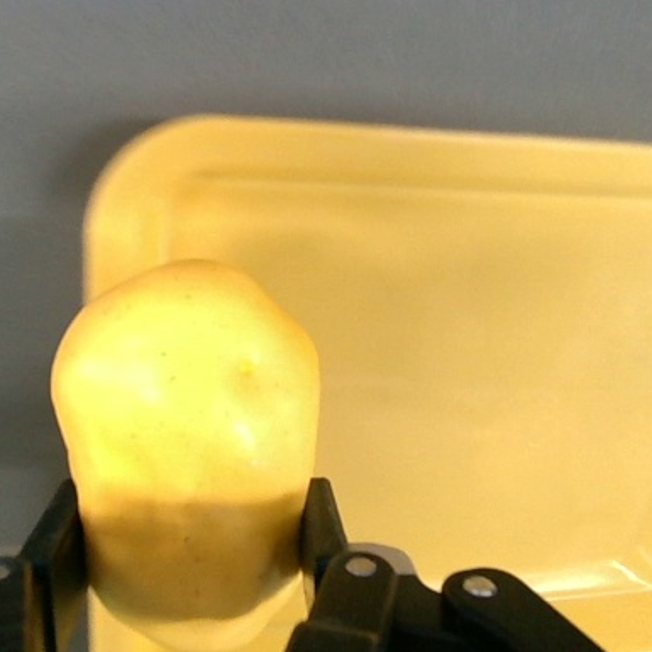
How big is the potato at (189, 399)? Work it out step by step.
True size ≈ 8.4 cm
Opposite edges: (162, 266), (240, 644)
Size in pixels = √((240 − 162)² + (644 − 266)²) = 386 px
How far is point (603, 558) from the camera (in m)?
0.331
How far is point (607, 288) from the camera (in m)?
0.265
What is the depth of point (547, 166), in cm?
23.1
